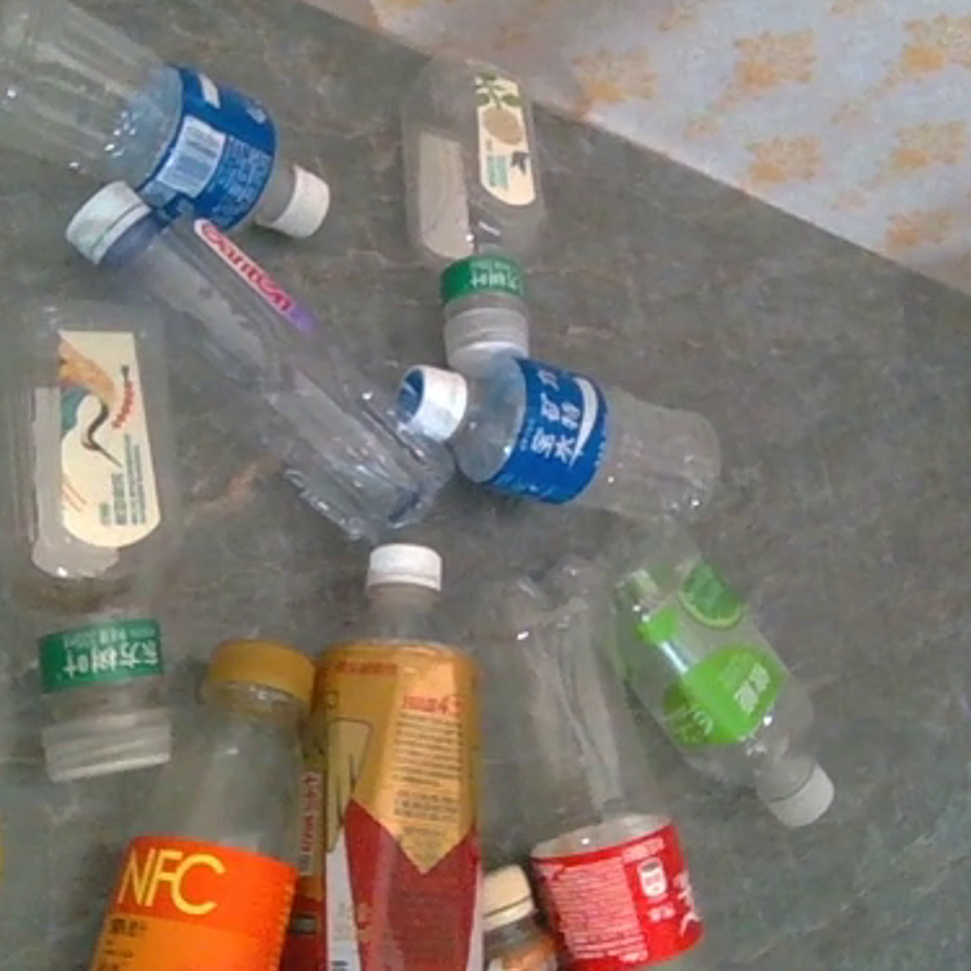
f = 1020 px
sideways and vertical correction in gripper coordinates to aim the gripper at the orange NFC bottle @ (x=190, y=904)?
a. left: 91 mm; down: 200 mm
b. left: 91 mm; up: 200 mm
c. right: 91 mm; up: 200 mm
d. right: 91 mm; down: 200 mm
a
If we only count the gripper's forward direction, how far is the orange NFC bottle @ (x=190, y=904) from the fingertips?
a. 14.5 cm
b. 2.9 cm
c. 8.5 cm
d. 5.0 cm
a
